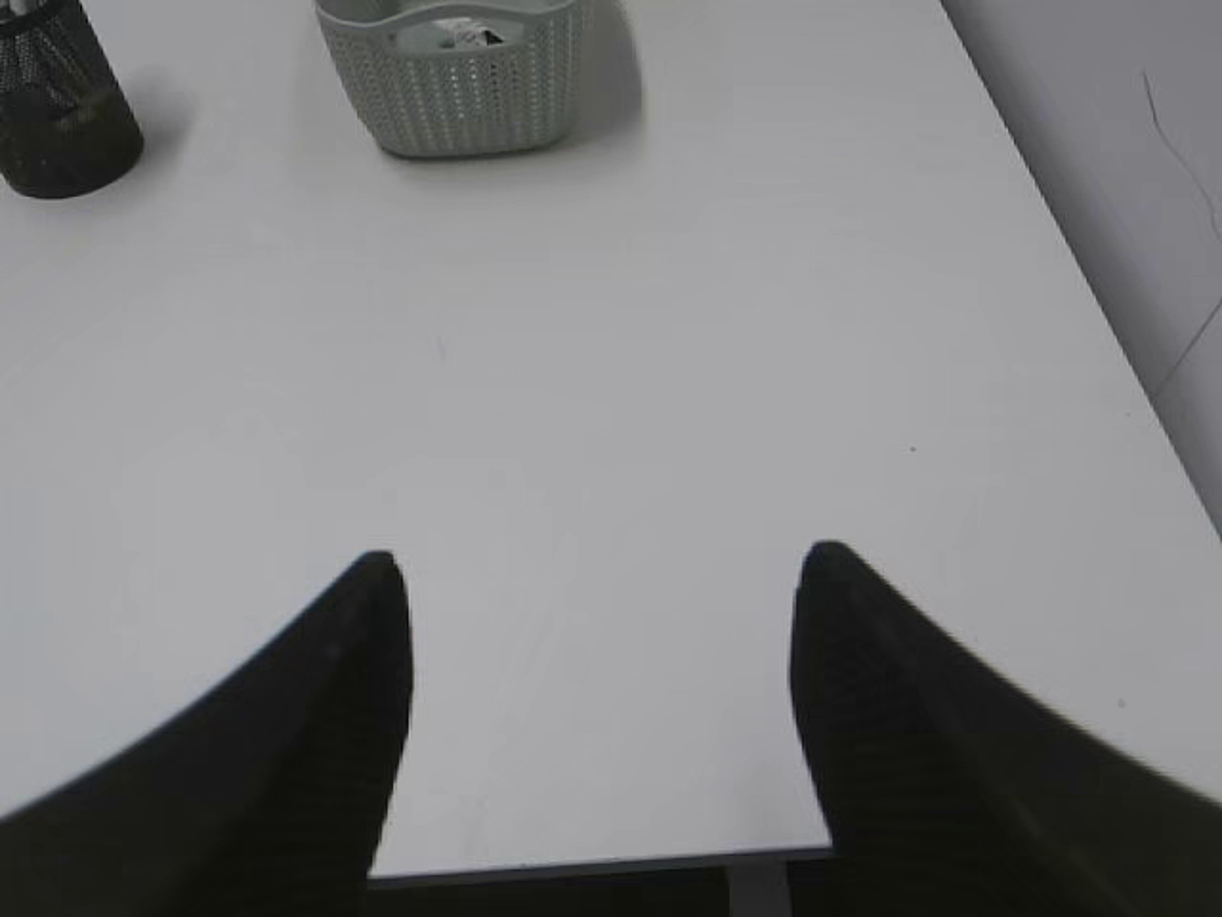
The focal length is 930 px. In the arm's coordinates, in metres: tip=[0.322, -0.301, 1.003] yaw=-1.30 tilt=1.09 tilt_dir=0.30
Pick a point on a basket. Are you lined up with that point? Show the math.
Basket: at (457, 85)
Where the gripper would land if lowered vertically: below the picture
Error right in the picture: about -0.078 m
Error up in the picture: about 0.390 m
Picture right, in the arm's axes = (cos(yaw), sin(yaw)) = (cos(-1.30), sin(-1.30)) = (0.267, -0.964)
Picture up, in the arm's axes = (-sin(yaw), cos(yaw)) = (0.964, 0.267)
Move = error right * picture right + error up * picture up = -0.078 * (0.267, -0.964) + 0.390 * (0.964, 0.267) = (0.355, 0.179) m
Target = tip + move = (0.322, -0.301) + (0.355, 0.179) = (0.677, -0.122) m
Distance to move = sqrt(0.355^2 + 0.179^2) = 0.398 m
Lined up (within 0.02 m)? 0.398 >= 0.02, so no
